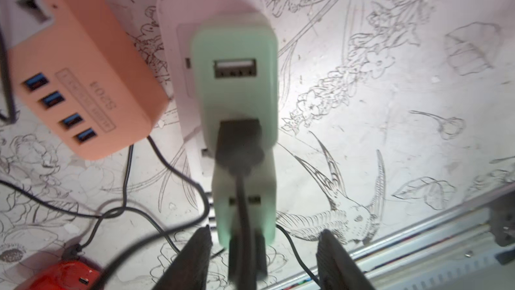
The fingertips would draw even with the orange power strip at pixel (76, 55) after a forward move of 3.9 cm.
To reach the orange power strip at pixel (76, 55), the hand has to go left.
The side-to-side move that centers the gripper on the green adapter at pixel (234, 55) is 0.9 cm left.
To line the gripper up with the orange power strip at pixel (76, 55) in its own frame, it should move 8.7 cm left and 6.7 cm up.
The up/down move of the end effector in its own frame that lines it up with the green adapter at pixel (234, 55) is 7.5 cm up.
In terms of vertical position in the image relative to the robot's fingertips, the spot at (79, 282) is further down.
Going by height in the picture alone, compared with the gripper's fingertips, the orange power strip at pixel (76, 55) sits higher.
